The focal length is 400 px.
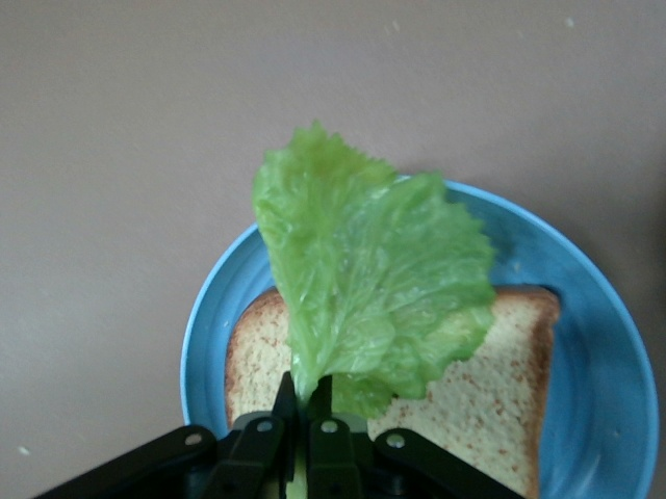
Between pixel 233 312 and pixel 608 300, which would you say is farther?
pixel 233 312

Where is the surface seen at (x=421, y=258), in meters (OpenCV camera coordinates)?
(0.030, 0.002, 0.138)

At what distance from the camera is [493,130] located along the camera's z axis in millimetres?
178

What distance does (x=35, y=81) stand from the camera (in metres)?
0.236

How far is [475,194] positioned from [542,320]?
5.6 cm

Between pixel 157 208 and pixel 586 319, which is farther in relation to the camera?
pixel 157 208

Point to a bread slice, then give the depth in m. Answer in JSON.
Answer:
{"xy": [489, 416], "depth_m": 0.156}

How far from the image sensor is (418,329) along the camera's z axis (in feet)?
0.464

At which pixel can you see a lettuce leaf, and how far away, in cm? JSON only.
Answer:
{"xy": [368, 281], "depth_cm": 13.7}

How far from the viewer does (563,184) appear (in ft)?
0.566

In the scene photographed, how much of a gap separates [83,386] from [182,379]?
94 millimetres

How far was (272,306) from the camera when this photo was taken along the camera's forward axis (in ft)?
0.606

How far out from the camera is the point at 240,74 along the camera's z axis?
0.204 meters

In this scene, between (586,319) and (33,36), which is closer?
(586,319)

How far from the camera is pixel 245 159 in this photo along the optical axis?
0.208 meters

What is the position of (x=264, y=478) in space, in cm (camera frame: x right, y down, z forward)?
(-1.6, 5.3, 9.3)

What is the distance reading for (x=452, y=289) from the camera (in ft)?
0.461

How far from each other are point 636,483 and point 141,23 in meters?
0.313

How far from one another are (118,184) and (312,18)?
140mm
